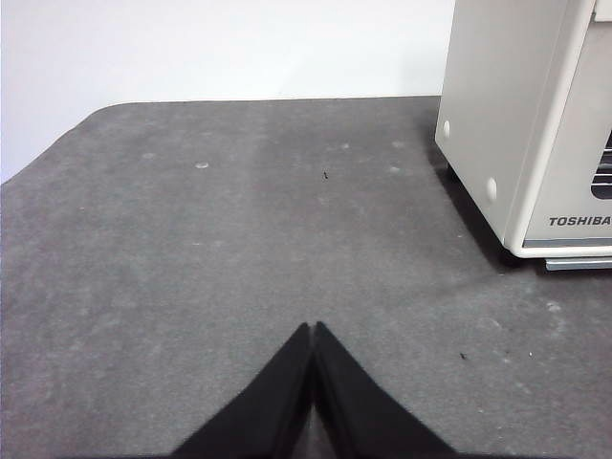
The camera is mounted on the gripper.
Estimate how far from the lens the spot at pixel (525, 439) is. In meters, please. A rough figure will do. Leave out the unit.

0.22

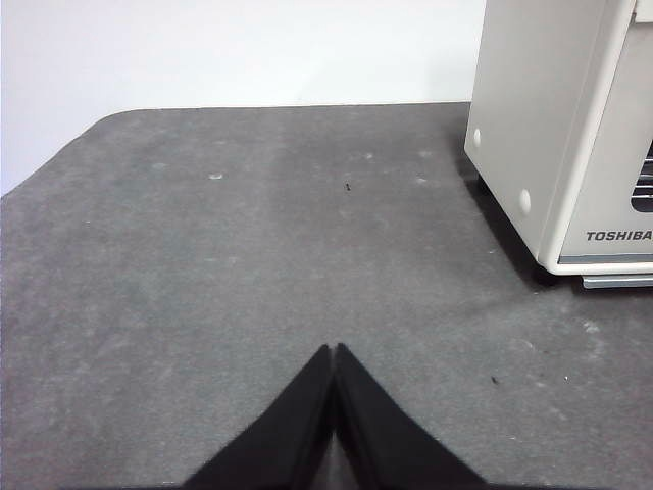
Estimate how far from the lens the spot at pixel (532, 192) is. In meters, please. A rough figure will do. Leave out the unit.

0.32

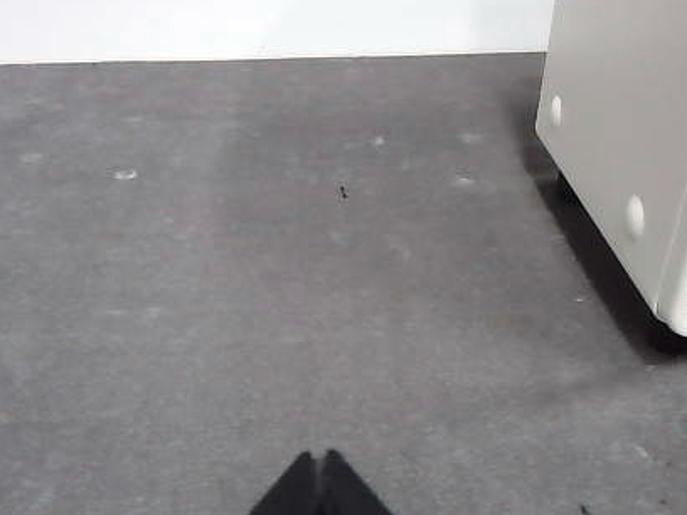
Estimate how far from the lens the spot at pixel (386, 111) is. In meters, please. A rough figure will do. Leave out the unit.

0.60

